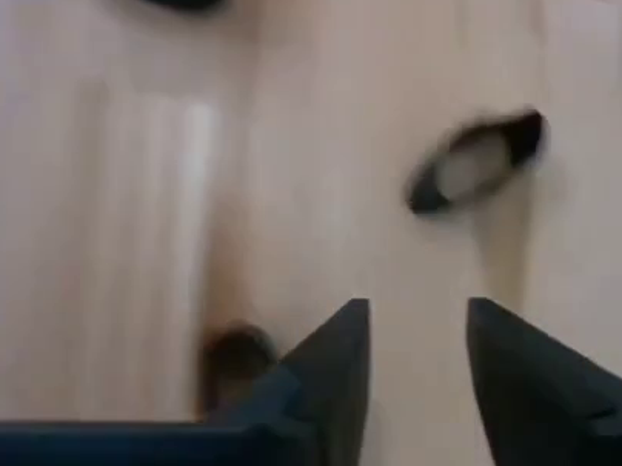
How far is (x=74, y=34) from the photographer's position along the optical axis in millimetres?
156

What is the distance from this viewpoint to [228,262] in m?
0.15

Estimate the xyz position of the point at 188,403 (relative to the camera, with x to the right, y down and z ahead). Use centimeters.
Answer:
(-3.4, 4.8, 14.5)

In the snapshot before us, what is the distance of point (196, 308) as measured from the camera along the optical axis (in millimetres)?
150

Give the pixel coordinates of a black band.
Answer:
(476,159)

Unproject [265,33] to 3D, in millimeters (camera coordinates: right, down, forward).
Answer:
(-15, -67, 172)

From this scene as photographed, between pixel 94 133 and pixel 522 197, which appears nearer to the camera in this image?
pixel 94 133

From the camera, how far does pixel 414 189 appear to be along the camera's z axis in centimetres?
17.0

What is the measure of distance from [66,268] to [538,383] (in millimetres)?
126

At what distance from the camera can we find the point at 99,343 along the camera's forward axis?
0.14 meters

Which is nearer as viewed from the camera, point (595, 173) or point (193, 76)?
point (193, 76)

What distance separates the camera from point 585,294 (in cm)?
18.6

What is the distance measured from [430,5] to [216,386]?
0.16 metres

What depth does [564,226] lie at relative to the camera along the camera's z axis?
0.620ft

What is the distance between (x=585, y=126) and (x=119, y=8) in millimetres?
182

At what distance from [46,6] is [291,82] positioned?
7.3cm

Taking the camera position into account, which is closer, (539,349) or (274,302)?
(539,349)

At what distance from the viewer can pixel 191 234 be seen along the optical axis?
15.4cm
